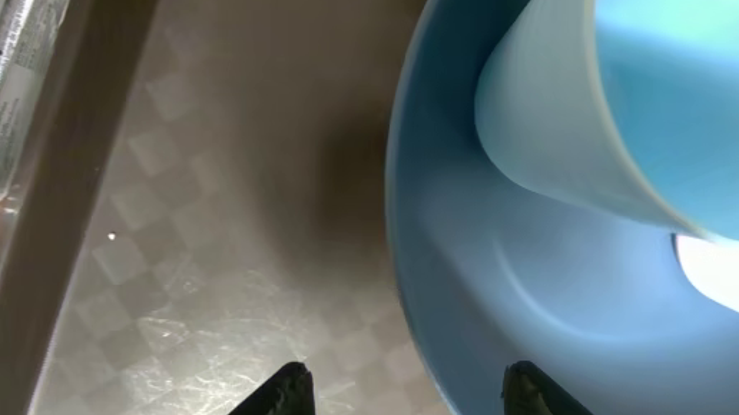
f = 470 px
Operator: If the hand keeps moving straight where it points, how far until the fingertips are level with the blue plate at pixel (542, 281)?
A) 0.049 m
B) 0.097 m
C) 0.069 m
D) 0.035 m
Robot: C
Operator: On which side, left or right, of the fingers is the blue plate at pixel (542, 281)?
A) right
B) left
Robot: A
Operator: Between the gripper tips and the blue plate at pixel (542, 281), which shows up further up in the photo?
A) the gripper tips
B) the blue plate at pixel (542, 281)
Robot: B
